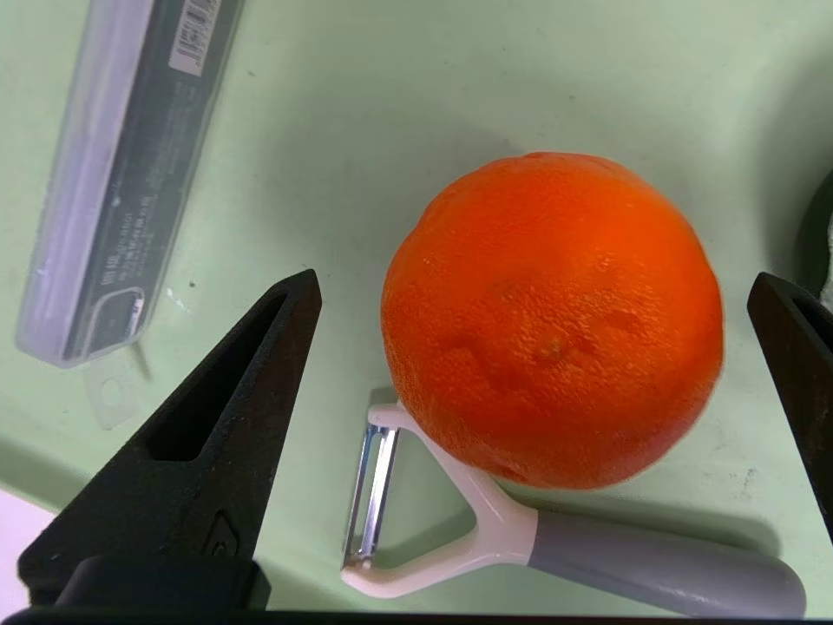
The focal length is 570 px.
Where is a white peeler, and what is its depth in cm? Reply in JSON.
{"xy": [479, 539], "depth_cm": 17.4}
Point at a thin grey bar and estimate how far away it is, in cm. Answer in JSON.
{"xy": [111, 174], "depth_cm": 13.2}
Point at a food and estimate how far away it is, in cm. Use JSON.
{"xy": [549, 316], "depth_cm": 9.3}
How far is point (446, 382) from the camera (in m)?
0.101
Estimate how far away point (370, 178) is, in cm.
16.2
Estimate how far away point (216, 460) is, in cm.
7.3
